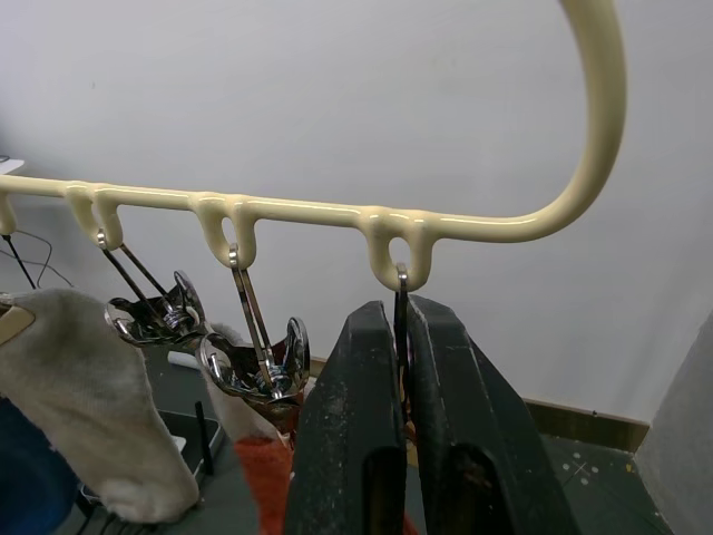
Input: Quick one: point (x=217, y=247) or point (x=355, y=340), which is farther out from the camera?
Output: Point (x=217, y=247).
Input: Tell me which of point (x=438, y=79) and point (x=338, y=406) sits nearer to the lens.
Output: Point (x=338, y=406).
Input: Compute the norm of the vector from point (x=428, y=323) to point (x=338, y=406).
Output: 26 mm.
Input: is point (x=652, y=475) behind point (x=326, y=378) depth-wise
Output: Yes.
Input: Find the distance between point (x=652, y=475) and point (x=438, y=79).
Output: 903 mm.
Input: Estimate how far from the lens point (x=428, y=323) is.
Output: 83 mm.
